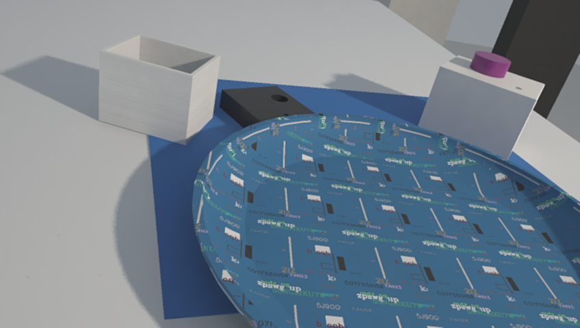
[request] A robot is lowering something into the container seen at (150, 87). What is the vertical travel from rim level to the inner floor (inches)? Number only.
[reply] 2.0
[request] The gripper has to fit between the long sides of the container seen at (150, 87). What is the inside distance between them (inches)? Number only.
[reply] 2.0
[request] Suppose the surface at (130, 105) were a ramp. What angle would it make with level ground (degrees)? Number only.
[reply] 90
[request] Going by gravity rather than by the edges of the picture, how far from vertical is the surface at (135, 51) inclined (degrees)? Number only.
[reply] 0
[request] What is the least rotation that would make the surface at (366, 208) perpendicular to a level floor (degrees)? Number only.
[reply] 90
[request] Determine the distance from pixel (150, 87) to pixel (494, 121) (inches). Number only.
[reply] 11.7
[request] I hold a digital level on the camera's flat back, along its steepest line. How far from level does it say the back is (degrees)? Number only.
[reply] 61
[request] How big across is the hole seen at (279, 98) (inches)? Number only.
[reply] 0.6
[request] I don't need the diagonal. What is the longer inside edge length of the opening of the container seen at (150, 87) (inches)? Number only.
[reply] 2.5
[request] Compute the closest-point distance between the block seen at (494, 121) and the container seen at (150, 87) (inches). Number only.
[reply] 8.0
